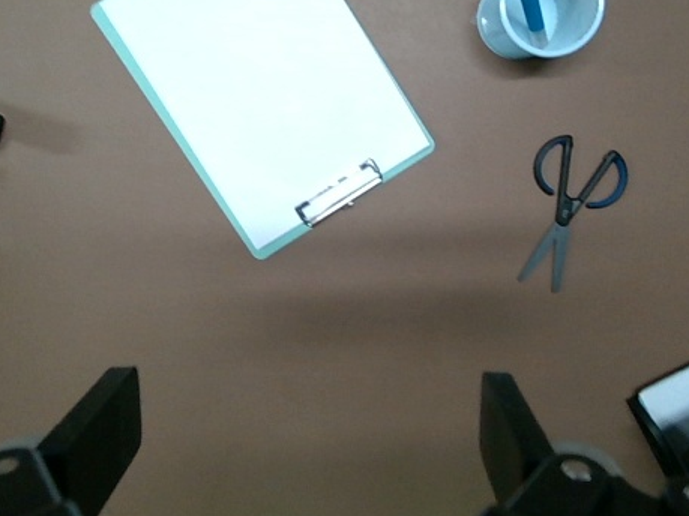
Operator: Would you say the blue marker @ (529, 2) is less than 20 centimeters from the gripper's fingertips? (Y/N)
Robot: N
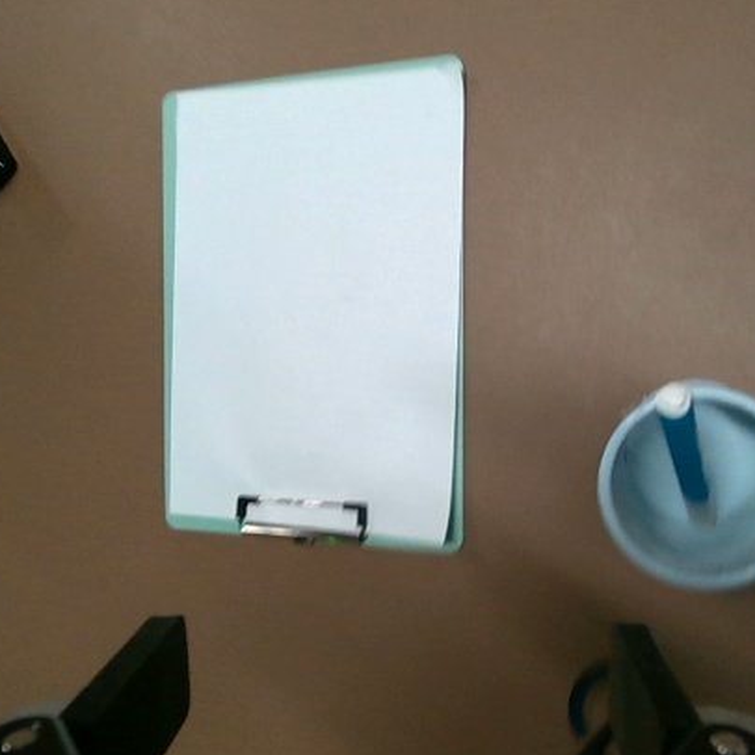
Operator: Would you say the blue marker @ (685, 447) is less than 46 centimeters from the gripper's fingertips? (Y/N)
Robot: Y
